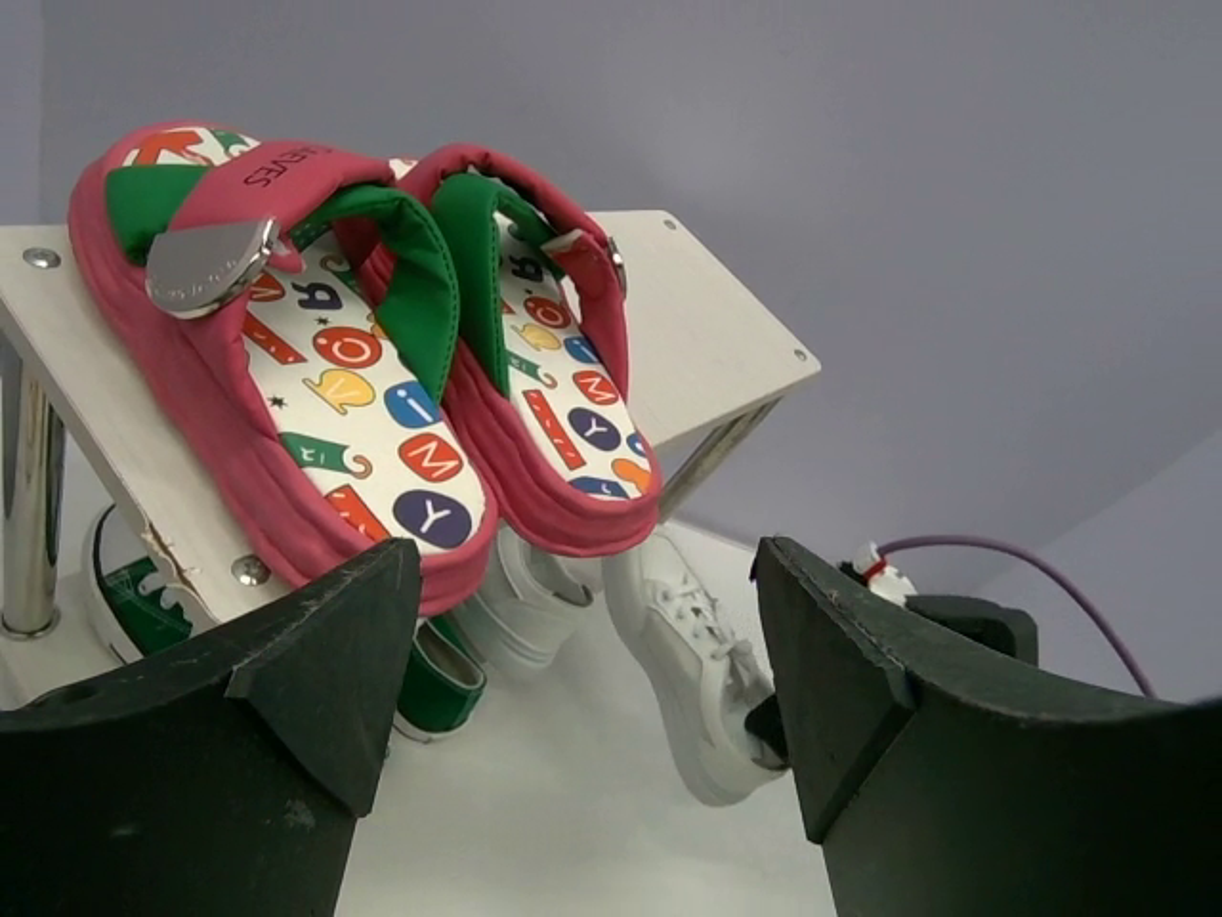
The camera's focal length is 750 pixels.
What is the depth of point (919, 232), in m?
0.673
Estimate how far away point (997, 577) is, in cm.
103.1
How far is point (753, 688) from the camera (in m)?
0.575
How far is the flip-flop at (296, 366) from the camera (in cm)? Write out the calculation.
Real span ≈ 11.2 cm
Opposite edges: (185, 437), (451, 269)
Span in pixels = √((451 - 185)² + (437 - 269)²) = 315 px
Distance from the camera = focal length · real span / span in pixels = 750 · 11.2 / 315 = 26.7 cm
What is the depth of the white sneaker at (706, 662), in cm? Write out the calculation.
Real span ≈ 8.3 cm
Opposite edges: (654, 686), (750, 644)
Span in pixels = √((750 - 654)² + (686 - 644)²) = 105 px
Distance from the camera = focal length · real span / span in pixels = 750 · 8.3 / 105 = 59.3 cm
